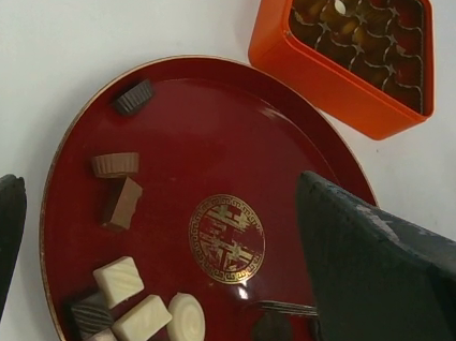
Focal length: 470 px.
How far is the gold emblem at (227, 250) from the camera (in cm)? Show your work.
Physical size ≈ 6.9 cm
Endpoints: (227, 194), (227, 283)
Size in pixels = 283 - 194 = 89 px
Depth = focal length · physical size / size in pixels = 470 · 6.9 / 89 = 36.4 cm
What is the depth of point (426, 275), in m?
0.075
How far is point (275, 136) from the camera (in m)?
0.428
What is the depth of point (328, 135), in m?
0.433
